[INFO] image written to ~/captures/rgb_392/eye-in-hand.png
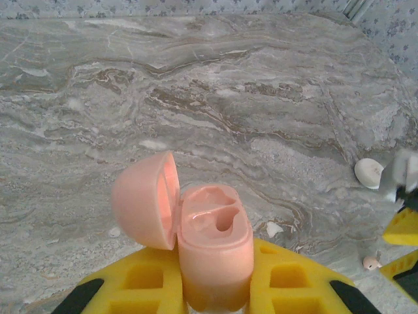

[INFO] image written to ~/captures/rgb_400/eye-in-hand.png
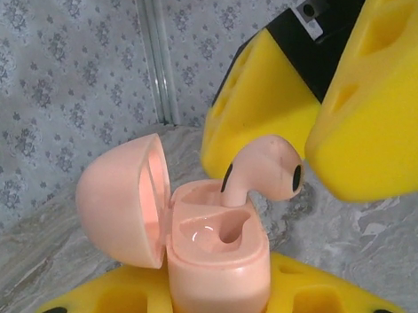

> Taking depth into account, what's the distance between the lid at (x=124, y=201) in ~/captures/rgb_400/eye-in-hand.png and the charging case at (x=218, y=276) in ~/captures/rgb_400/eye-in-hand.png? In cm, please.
about 2.1 cm
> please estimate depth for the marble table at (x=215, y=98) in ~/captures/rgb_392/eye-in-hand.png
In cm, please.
about 39.6 cm
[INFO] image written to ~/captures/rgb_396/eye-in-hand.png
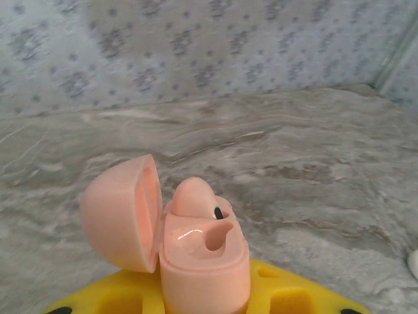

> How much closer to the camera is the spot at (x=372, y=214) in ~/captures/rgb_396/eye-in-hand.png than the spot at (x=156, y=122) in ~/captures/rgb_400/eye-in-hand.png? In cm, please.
44.1 cm
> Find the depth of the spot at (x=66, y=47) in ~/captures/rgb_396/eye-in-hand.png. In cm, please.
about 42.9 cm
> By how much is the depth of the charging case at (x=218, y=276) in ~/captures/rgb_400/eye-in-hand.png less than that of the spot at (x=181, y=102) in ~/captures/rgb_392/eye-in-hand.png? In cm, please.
31.1 cm
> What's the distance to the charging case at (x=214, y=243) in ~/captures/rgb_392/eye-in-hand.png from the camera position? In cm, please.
about 6.1 cm
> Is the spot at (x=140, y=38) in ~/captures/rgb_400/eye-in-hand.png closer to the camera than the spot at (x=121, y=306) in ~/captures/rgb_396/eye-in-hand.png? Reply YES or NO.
NO
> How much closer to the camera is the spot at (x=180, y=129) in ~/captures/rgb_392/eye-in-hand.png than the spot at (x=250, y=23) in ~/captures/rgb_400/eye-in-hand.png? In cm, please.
36.0 cm
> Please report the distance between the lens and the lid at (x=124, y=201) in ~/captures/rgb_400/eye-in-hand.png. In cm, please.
about 6.3 cm
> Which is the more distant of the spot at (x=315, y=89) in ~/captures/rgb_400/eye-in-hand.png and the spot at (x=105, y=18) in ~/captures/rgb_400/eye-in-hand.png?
the spot at (x=105, y=18) in ~/captures/rgb_400/eye-in-hand.png
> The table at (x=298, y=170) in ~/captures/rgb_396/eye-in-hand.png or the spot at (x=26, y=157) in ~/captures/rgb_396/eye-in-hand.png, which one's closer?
the spot at (x=26, y=157) in ~/captures/rgb_396/eye-in-hand.png
